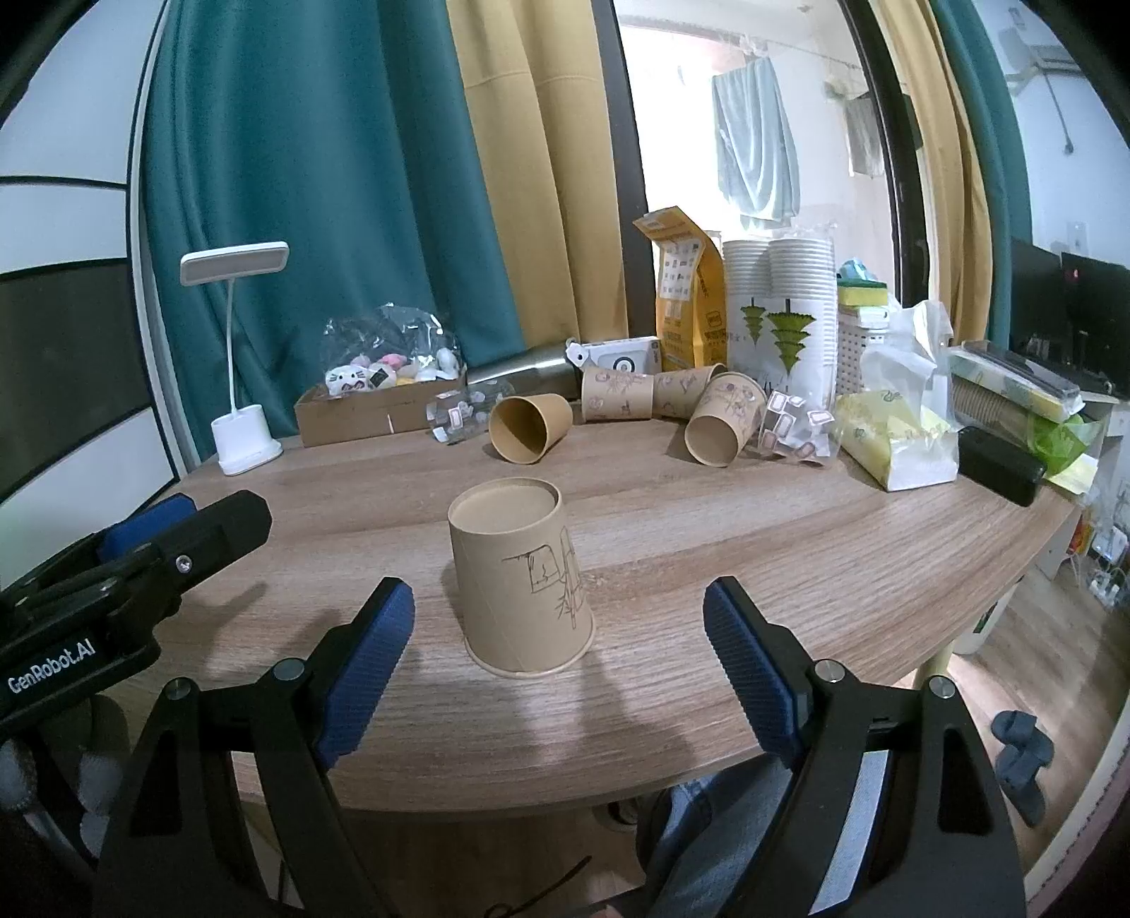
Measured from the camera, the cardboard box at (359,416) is 568 mm away.
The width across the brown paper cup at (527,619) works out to 58 mm.
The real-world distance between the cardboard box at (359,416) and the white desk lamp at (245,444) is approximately 192 mm.
